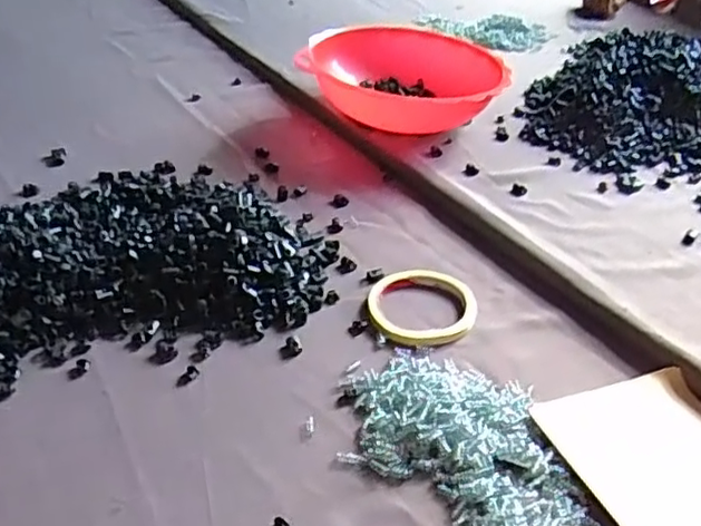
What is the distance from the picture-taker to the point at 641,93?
0.953 meters

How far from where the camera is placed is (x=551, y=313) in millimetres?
614

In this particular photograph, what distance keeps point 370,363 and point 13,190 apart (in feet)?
1.376

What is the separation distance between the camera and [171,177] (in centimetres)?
73.8

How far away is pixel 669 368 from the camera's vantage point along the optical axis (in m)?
0.556

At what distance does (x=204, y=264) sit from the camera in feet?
1.875

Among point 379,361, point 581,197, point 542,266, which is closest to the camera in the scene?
point 379,361

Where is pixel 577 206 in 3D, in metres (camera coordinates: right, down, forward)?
(0.248, -0.061, 0.755)

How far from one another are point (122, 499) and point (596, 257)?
0.471 m

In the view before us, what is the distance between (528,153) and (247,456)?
1.814ft

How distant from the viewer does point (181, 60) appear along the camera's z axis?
3.408ft

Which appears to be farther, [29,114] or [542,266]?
[29,114]

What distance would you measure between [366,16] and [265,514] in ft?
3.469

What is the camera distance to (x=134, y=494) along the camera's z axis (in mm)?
427

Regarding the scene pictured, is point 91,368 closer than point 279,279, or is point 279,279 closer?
point 91,368

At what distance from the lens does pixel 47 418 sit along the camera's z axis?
0.468m

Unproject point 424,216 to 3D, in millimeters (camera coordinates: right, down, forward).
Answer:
(77, -49, 729)

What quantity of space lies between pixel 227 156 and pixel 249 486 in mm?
454

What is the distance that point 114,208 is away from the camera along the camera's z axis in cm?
66.9

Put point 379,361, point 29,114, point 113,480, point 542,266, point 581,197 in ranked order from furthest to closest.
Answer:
point 29,114
point 581,197
point 542,266
point 379,361
point 113,480

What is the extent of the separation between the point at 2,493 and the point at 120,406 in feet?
0.292

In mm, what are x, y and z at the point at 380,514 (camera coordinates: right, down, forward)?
(19, 157, 433)

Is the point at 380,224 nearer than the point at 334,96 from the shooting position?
Yes
